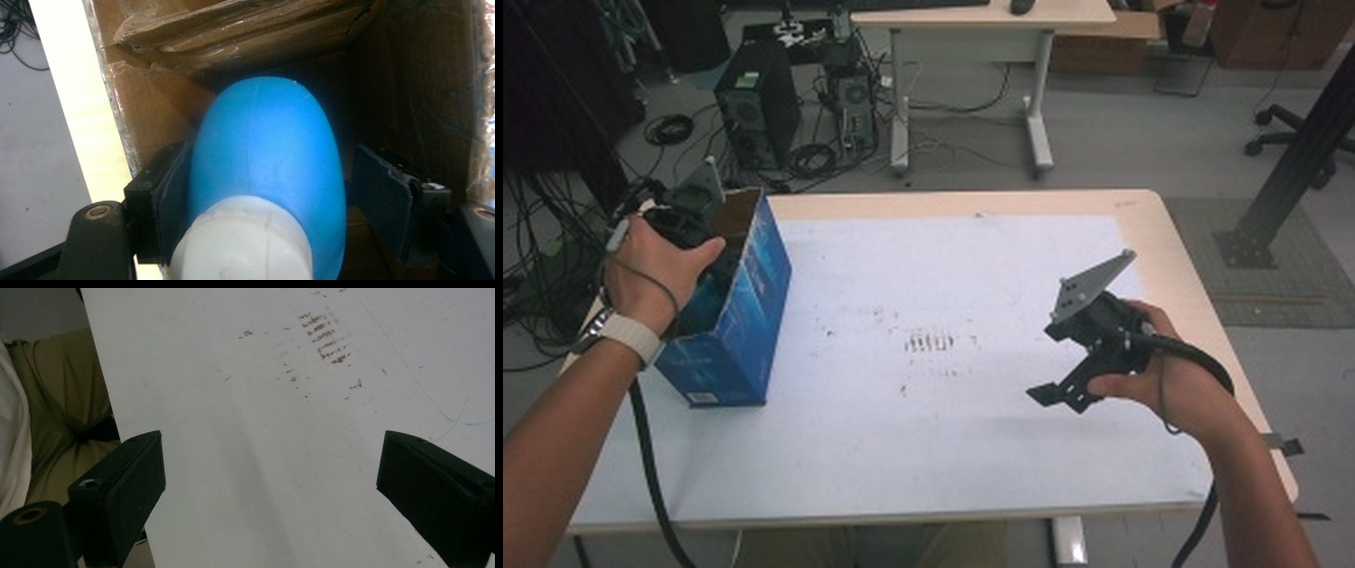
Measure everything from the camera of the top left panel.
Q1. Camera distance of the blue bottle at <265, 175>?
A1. 70 millimetres.

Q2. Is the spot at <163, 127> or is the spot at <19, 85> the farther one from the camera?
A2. The spot at <19, 85>.

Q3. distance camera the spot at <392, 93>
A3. 117 millimetres.

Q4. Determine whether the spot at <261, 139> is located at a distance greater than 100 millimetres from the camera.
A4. No.

